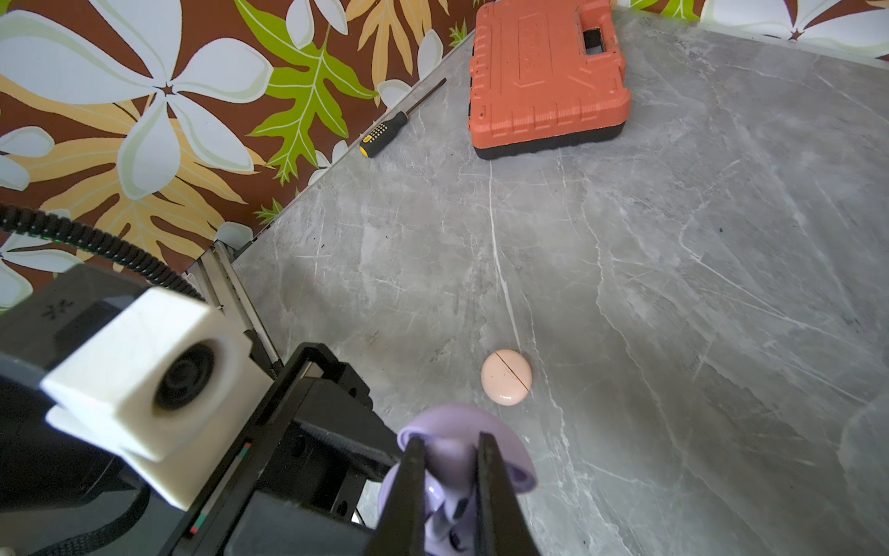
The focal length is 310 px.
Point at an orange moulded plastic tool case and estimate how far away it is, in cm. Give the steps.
Position in the image: (544, 71)
Edge pixels: (471, 83), (624, 57)
Apparent size = √((624 − 471)² + (83 − 57)²) = 155 px
Real size ≈ 18.9 cm
Distance from the camera = focal length × real size ÷ apparent size = 310 × 18.9 ÷ 155 = 37.8 cm
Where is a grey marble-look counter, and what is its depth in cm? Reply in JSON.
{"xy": [697, 299], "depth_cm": 30.1}
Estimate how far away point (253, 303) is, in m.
0.47
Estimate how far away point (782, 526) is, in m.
0.23
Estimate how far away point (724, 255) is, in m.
0.31
